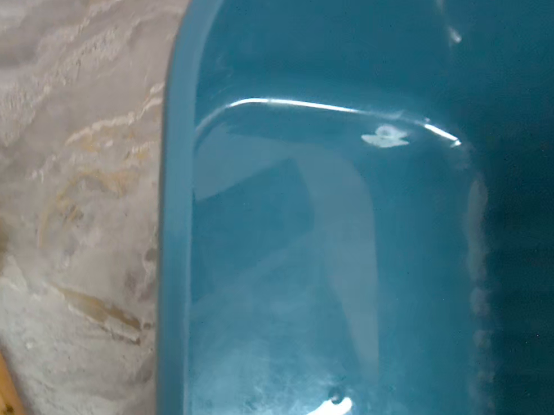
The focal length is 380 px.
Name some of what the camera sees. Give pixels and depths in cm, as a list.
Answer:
- storage box (340, 257): 15.4 cm

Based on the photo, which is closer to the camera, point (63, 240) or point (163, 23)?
point (63, 240)

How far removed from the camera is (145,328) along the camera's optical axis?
187 mm

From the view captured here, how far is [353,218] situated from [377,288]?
2.6 cm

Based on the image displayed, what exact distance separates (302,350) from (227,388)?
1.22 inches

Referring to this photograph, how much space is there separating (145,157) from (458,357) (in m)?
0.169

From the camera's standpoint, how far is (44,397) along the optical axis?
6.23 inches

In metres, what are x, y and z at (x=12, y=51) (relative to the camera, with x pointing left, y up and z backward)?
(0.142, 0.081, -0.184)

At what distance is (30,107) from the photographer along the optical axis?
0.599 ft

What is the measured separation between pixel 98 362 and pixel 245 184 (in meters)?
0.118

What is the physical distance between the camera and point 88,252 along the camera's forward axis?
0.182 meters

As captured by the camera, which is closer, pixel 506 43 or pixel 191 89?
pixel 191 89

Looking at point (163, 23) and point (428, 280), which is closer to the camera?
point (428, 280)

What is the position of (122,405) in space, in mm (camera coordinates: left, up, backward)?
(78, -96, -175)

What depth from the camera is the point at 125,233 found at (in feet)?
0.634

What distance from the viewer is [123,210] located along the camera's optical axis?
195 mm

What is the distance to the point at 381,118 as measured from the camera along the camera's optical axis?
16.7 cm

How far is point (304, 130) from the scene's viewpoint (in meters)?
0.155
